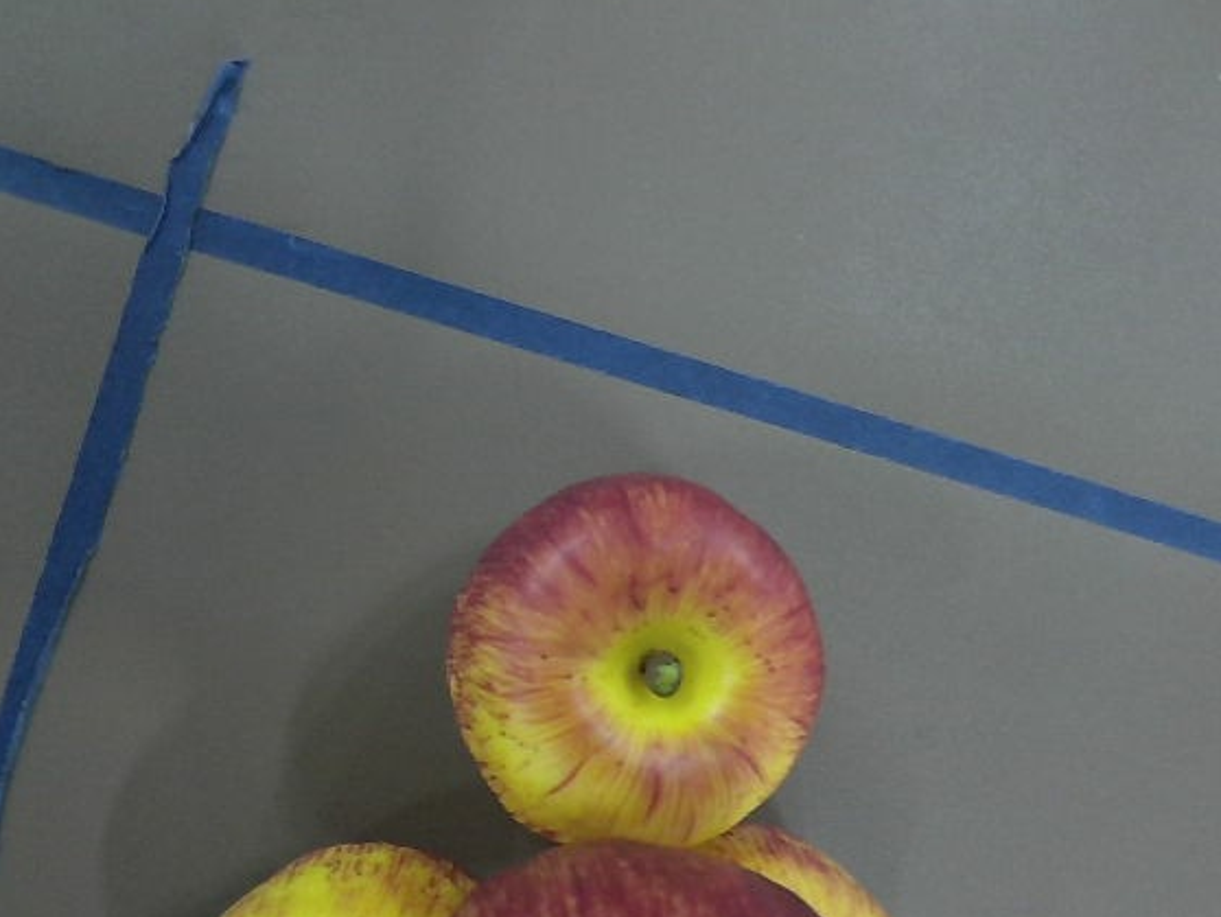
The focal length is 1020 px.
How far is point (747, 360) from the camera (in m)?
0.241
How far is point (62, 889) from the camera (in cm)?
21.8
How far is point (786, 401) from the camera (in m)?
0.241
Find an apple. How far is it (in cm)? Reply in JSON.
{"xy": [633, 655], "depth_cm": 18.0}
